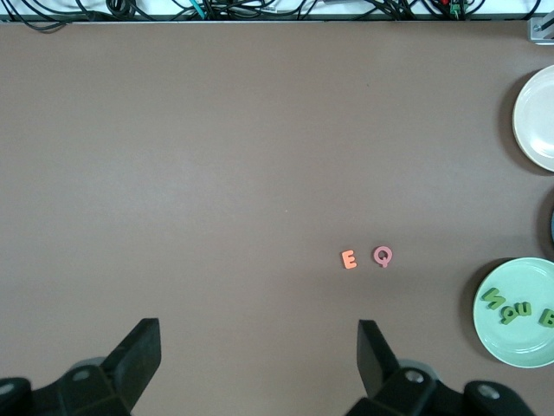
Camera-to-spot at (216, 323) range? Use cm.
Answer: 62.0 centimeters.
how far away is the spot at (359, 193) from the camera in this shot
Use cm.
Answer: 62.1 centimeters.
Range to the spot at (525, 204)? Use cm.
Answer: 62.4 centimeters.
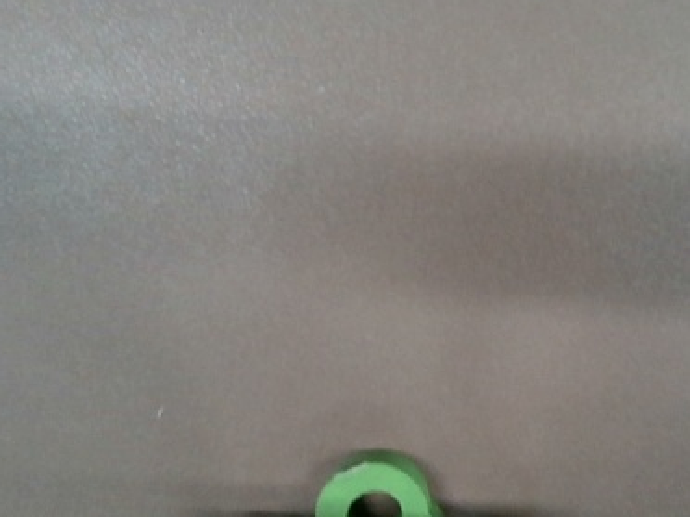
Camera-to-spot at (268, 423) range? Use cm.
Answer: 15.7 centimeters.
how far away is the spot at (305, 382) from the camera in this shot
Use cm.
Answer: 15.4 centimeters.
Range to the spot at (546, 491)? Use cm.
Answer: 14.9 centimeters.
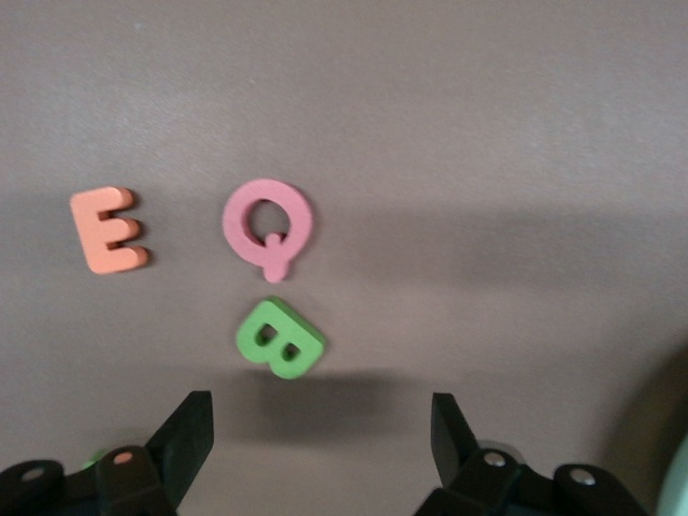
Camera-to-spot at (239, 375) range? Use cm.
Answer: 17.6 centimeters.
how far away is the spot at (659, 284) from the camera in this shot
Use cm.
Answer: 16.7 centimeters.
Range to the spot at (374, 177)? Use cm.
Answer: 16.1 centimeters.
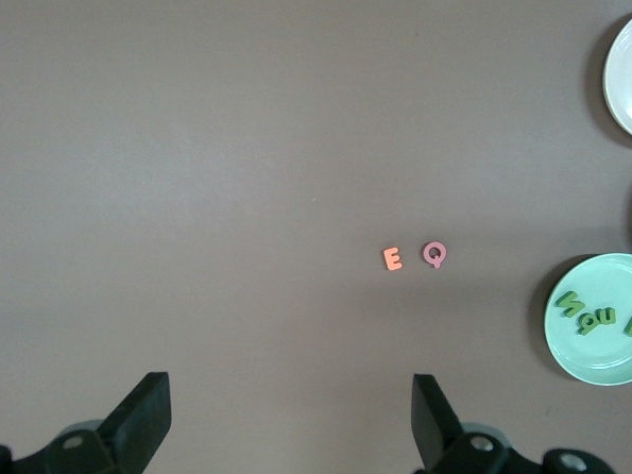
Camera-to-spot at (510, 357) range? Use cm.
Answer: 62.9 centimeters.
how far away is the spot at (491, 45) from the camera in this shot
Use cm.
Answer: 59.1 centimeters.
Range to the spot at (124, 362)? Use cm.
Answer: 62.5 centimeters.
